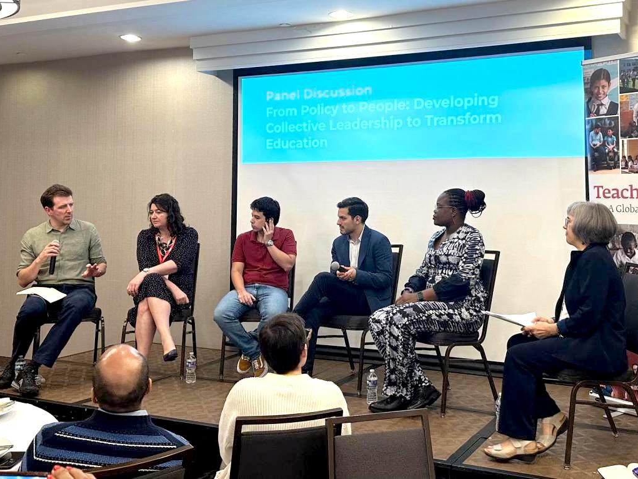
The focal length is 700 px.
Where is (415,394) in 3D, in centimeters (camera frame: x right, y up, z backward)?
(53, -85, -385)

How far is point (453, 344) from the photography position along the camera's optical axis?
3786 millimetres

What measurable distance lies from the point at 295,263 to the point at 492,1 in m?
2.37

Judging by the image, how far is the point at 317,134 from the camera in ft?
17.6

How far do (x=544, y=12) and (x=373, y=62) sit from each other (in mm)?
1290

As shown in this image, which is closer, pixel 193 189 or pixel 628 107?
pixel 628 107

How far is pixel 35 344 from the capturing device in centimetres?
473

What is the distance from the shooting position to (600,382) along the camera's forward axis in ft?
9.95

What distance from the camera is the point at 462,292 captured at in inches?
153

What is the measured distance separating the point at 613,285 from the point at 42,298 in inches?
134

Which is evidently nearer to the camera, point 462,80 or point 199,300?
point 462,80

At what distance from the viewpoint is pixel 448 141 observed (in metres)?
4.93

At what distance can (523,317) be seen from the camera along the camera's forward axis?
130 inches

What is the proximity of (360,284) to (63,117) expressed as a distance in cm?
358

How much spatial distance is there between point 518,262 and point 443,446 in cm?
181

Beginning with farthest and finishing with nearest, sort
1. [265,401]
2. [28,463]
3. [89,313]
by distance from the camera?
[89,313]
[265,401]
[28,463]

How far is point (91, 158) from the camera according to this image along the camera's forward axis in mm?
6251

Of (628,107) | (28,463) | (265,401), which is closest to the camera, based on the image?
(28,463)

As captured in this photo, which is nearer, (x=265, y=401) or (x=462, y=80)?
(x=265, y=401)

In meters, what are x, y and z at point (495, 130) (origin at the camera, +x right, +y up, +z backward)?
(1.21, 0.75, -4.78)

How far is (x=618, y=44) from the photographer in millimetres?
4407

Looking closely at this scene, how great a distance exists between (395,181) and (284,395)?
3.10 meters

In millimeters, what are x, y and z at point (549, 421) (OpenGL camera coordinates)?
(1043, -824, -3158)
